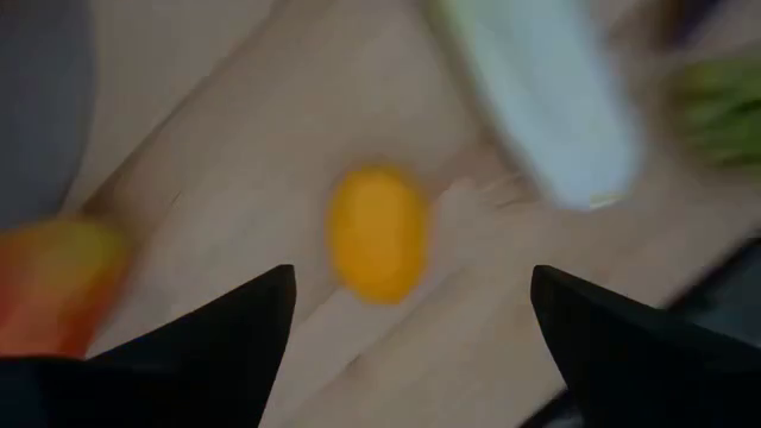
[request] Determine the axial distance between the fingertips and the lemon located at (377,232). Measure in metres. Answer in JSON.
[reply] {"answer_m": 0.078}
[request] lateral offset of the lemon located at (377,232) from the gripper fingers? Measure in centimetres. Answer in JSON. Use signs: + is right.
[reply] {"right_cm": -1.3}
